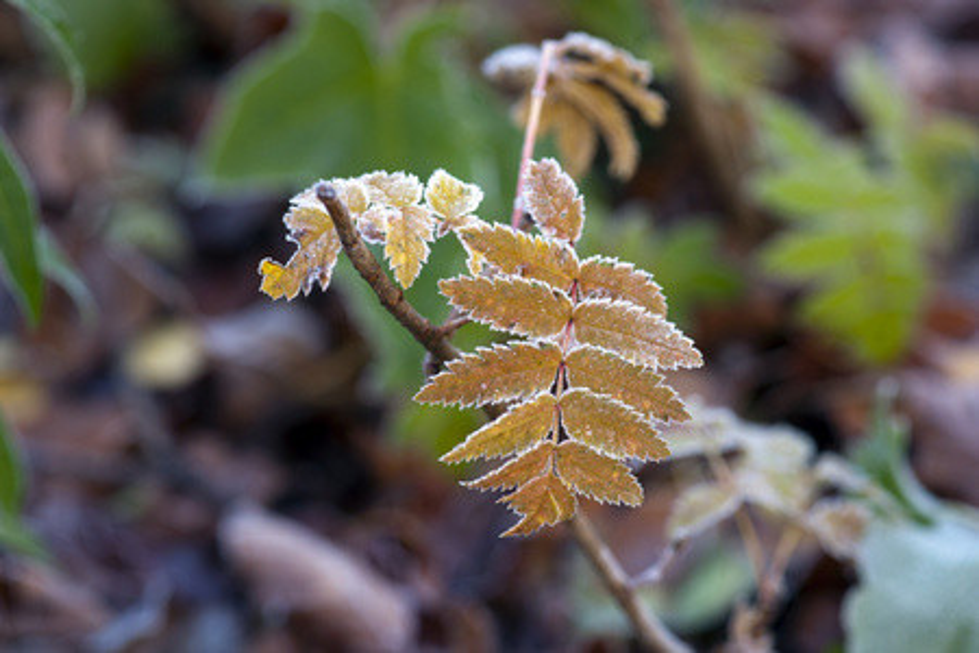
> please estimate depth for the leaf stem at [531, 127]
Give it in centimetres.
28.7 centimetres
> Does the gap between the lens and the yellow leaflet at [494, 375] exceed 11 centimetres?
Yes
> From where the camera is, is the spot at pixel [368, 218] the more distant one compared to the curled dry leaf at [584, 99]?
No
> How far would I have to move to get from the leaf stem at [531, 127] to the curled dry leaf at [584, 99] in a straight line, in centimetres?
3.3 centimetres
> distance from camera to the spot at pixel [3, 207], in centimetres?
30.3 centimetres
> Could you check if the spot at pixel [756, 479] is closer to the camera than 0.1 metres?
No
